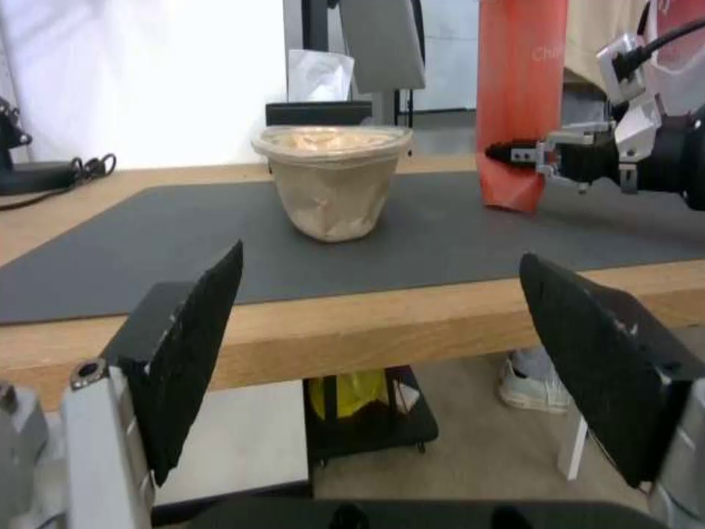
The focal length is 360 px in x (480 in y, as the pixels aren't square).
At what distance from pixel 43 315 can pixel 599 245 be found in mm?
412

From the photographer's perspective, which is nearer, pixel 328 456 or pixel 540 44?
pixel 540 44

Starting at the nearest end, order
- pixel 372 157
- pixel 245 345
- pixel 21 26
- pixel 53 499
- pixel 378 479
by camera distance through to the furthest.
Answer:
pixel 53 499 < pixel 245 345 < pixel 372 157 < pixel 21 26 < pixel 378 479

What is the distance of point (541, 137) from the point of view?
34.3 centimetres

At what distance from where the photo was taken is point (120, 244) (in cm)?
33.0

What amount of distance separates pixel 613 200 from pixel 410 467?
87.0cm

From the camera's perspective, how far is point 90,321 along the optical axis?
0.218 metres

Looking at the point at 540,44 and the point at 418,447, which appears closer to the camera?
the point at 540,44

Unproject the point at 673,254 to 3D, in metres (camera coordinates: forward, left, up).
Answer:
(0.282, -0.256, 0.006)

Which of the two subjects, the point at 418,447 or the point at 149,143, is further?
the point at 418,447

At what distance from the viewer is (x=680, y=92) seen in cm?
48.3

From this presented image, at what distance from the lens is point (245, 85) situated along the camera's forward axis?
30.01 inches

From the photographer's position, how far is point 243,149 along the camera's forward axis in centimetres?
78.9

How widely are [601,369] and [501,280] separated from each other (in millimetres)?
172

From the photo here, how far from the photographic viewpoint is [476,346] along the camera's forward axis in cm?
22.0

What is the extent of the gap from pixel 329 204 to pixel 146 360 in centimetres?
21.9

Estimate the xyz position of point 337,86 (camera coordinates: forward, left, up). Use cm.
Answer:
(69.5, 2.9, 26.0)

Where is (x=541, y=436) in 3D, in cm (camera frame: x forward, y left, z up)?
(118.4, -63.3, -43.2)

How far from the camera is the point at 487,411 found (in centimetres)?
129.2

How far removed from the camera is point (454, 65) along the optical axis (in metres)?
2.653

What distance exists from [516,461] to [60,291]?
1208mm

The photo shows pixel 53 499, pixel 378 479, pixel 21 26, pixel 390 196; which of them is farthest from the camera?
pixel 378 479

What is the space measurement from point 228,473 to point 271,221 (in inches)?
32.87
